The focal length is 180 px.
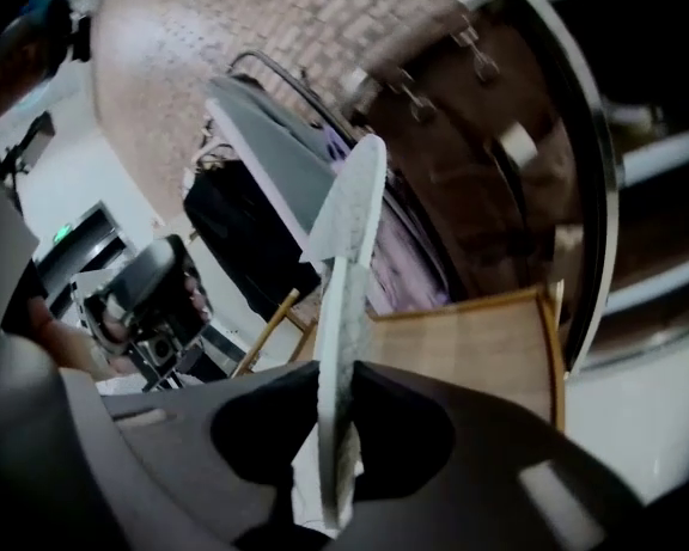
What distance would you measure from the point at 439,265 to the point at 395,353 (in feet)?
0.862

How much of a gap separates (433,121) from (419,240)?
11.40 inches

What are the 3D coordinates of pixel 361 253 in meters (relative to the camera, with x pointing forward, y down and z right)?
(0.102, -0.012, 0.010)

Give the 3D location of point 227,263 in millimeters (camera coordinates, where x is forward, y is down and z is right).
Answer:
(625, -46, -451)

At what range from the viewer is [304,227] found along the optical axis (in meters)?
0.370

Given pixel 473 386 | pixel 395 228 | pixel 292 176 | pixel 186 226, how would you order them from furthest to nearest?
pixel 186 226
pixel 395 228
pixel 292 176
pixel 473 386

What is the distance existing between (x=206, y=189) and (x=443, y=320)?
2.781ft

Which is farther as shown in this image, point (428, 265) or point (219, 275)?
point (219, 275)

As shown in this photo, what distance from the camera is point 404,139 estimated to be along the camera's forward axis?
0.238m

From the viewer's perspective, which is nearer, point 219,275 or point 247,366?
point 247,366

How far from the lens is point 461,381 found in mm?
214

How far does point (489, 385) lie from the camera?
18.1cm

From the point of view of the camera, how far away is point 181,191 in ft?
3.852

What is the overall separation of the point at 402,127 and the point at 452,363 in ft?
1.206

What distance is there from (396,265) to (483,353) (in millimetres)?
272

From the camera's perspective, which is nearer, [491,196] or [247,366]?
[491,196]

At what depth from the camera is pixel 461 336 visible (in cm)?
26.3

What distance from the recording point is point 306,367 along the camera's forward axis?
0.278ft

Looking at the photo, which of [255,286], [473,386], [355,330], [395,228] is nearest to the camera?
[355,330]

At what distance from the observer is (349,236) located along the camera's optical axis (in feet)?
0.345

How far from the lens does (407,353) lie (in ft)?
1.029

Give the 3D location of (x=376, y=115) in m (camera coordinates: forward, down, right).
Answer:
(0.226, -0.249, 0.052)

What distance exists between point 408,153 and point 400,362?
363 mm
